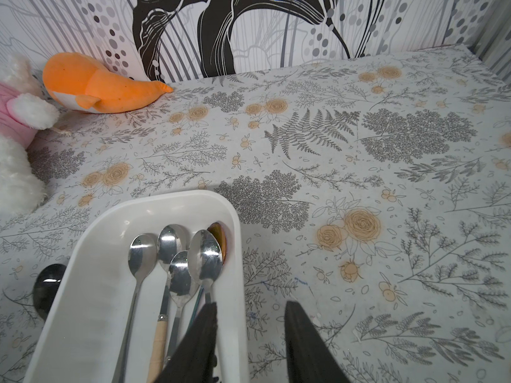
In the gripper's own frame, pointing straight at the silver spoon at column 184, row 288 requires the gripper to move down.
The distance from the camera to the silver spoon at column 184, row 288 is 22 cm.
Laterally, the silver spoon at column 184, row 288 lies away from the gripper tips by 7 cm to the left.
